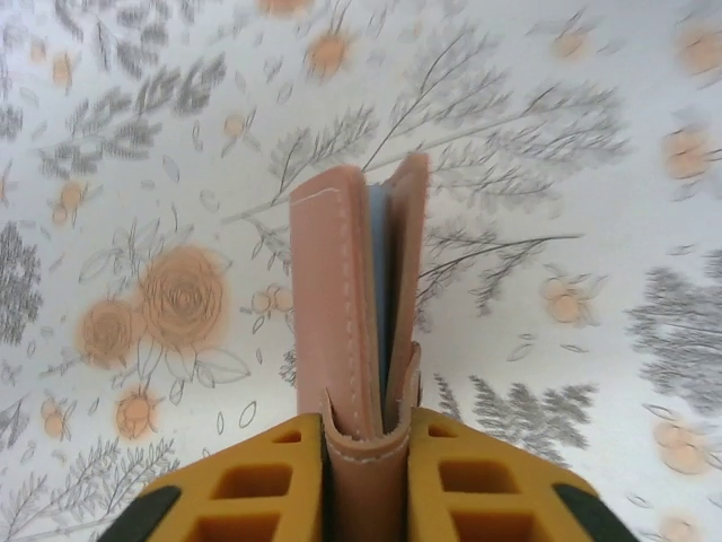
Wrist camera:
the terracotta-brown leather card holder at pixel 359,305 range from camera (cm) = 7.2
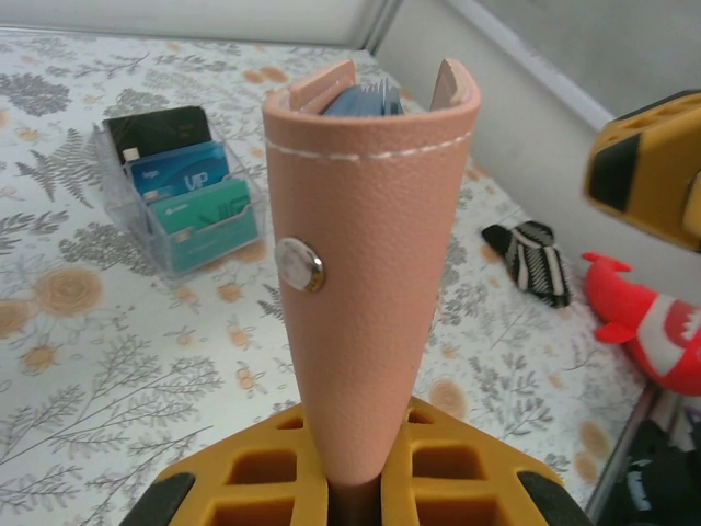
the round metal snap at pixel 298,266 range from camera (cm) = 4.8
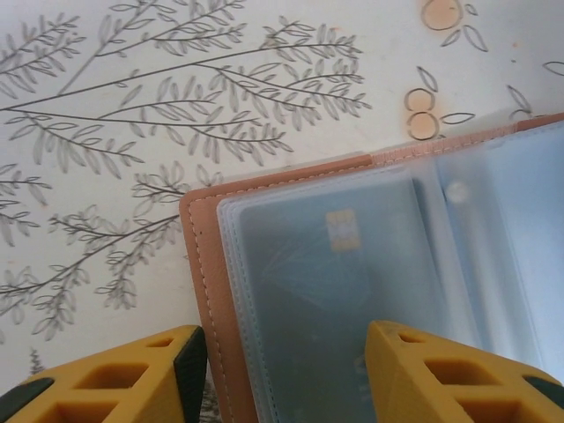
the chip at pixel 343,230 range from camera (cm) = 10.2
